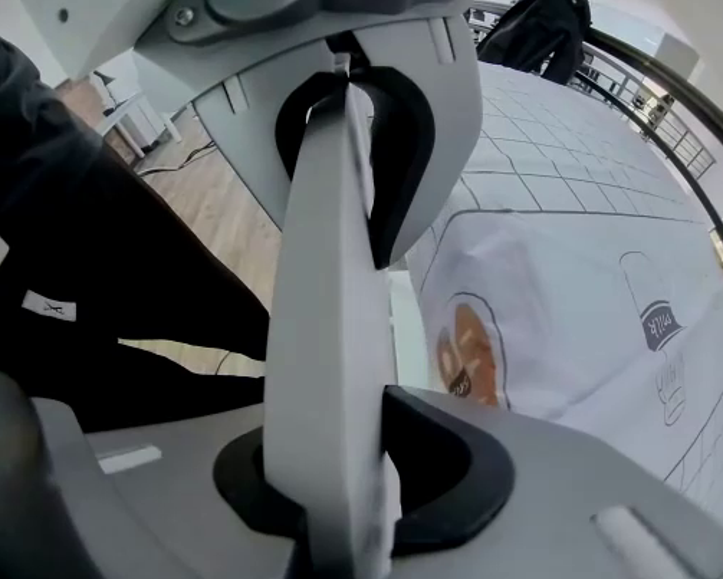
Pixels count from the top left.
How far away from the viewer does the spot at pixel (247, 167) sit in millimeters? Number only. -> 68
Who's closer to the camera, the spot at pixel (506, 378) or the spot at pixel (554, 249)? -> spot at pixel (506, 378)
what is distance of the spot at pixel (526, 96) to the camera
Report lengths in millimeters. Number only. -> 258
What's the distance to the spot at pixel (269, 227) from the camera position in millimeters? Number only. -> 1209
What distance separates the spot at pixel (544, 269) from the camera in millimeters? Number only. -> 132
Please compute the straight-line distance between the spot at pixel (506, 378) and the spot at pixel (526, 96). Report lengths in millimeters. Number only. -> 496
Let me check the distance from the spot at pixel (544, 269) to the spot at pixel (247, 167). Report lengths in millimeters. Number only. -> 192
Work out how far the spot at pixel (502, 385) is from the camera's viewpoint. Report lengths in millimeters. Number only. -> 107
